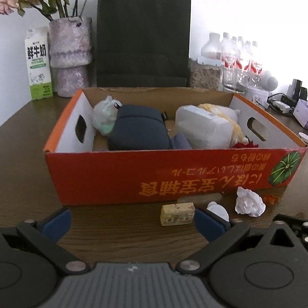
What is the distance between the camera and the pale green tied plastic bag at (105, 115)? 292 mm
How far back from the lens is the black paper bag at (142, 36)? 451 mm
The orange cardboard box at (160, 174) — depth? 184 mm
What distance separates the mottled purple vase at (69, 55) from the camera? 441 mm
